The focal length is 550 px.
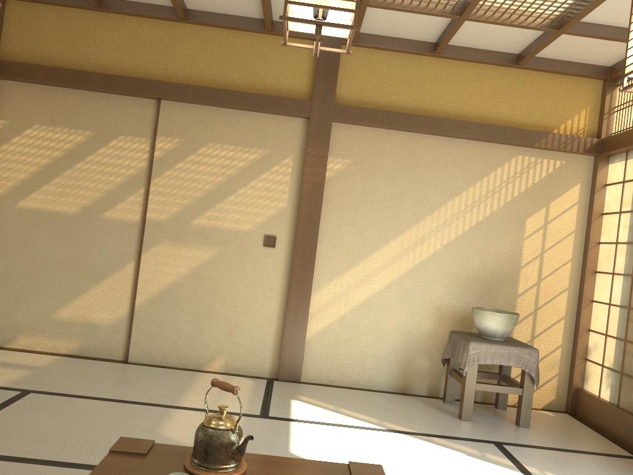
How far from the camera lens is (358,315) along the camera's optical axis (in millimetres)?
4689

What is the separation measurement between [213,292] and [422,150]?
216cm

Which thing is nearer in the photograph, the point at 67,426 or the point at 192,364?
the point at 67,426

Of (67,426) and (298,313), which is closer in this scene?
(67,426)

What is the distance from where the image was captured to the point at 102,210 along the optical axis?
4.64 meters

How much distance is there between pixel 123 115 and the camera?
4.66 metres

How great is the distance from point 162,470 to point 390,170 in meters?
3.38

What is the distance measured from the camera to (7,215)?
15.1ft

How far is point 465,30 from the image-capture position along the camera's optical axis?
4.35 meters

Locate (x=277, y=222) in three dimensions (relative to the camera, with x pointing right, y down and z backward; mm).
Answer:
(-329, -129, -4675)

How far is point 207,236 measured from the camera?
4651 mm

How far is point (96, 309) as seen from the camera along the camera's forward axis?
15.2 ft

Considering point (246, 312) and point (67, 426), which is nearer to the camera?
point (67, 426)

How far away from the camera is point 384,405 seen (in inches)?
166

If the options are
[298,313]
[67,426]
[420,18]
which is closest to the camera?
[67,426]

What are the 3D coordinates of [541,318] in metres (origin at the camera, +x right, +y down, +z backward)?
(1.95, 0.70, -4.75)

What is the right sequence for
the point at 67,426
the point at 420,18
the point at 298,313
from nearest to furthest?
the point at 67,426 → the point at 420,18 → the point at 298,313

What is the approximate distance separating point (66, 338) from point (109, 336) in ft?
1.18

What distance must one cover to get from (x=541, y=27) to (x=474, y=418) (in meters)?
2.92

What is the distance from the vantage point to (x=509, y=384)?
4365 millimetres

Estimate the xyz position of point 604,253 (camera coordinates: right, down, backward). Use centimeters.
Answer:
(242, 13, -461)

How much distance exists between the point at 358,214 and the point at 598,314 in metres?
2.17

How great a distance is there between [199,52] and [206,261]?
1771 mm
